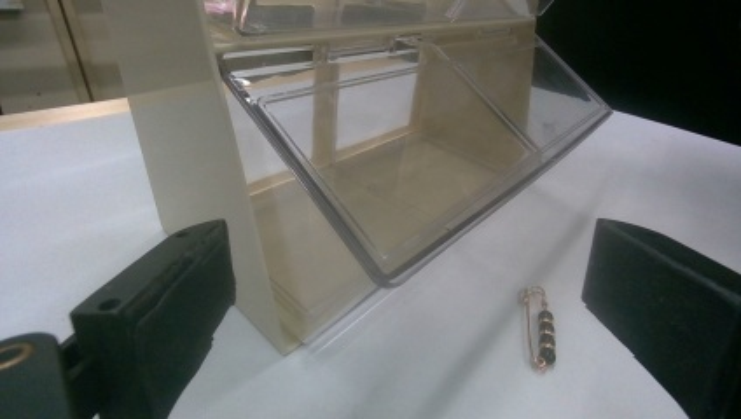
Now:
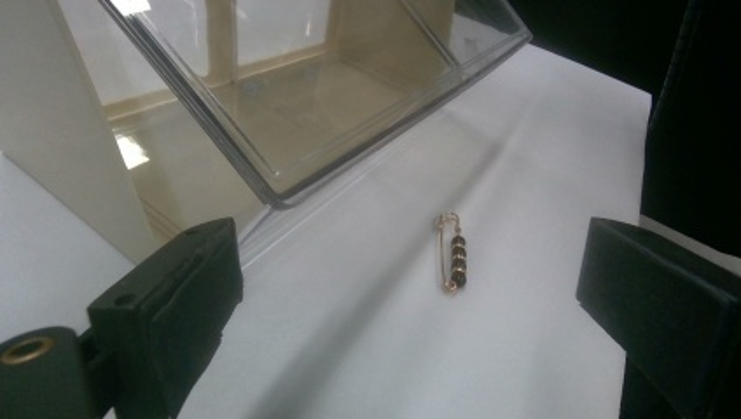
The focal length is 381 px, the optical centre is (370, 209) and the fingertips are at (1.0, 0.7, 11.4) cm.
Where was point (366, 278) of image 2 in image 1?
[452, 350]
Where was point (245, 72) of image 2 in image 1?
[342, 155]
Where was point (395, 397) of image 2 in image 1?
out of view
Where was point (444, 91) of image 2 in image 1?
[526, 174]
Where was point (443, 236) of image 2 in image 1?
[529, 310]
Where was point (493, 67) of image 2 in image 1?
[572, 147]
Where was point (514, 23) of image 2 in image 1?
[593, 101]
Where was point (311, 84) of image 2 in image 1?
[397, 163]
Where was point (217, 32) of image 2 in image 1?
[320, 120]
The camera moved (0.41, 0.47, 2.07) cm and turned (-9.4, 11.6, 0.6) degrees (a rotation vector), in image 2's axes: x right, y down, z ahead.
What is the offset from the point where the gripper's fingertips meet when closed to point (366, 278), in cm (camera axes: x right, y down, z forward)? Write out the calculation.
In image 1: (452, 350)
Lens distortion: small
With the camera's turn undone = (452, 350) rotated by (9.4, -11.6, -0.6) degrees = (373, 280)
Parallax in x = 373 - 366 = 7 px, too small to triangulate
Depth ≈ 18.3 cm
Right of the camera = (x - centre x) * depth / focal length = (366 - 370) * 18.3 / 381 = -0.2 cm
Down from the camera = (y - centre y) * depth / focal length = (278 - 209) * 18.3 / 381 = 3.3 cm
Offset = (right, down, depth) - fingertips = (-0.2, 3.3, 18.3) - (1.0, 0.7, 11.4) = (-1.2, 2.6, 6.9) cm
Would the fingertips close on that exact spot? no
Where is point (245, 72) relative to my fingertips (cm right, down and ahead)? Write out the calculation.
In image 1: (342, 155)
Lens distortion: small, but there's too little parallax to triangulate reliably
Depth ≈ 28.7 cm
Right of the camera = (x - centre x) * depth / focal length = (245 - 370) * 28.7 / 381 = -9.4 cm
Down from the camera = (y - centre y) * depth / focal length = (72 - 209) * 28.7 / 381 = -10.3 cm
Offset = (right, down, depth) - fingertips = (-9.4, -10.3, 28.7) - (1.0, 0.7, 11.4) = (-10.4, -11.0, 17.3) cm
Would the fingertips close on that exact spot? no
